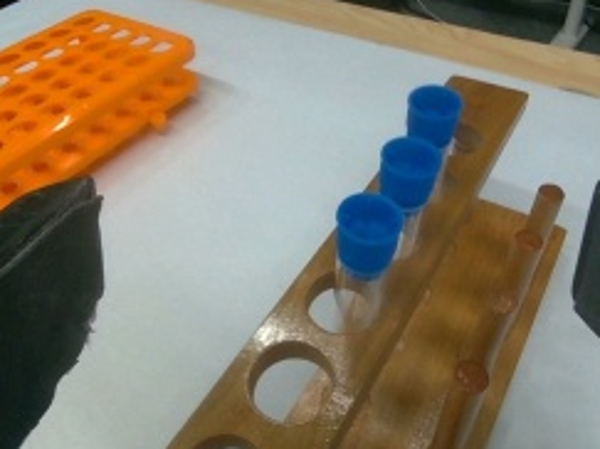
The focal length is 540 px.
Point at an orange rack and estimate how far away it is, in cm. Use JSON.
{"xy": [13, 124], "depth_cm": 31.6}
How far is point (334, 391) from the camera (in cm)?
14.0
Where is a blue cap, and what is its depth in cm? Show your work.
Location: (369, 218)
Opposite edges: (369, 193), (369, 277)
Apparent span = 277 - 193 = 84 px
Real span: about 2.1 cm
Distance from the camera = focal length * real span / apparent span = 540 * 2.1 / 84 = 13.5 cm
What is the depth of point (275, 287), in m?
0.271
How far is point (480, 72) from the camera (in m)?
0.404
